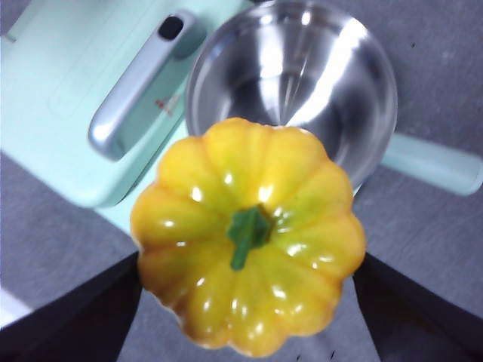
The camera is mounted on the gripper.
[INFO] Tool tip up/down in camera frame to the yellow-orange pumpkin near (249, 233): up
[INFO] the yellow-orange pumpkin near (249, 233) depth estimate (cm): 9.5
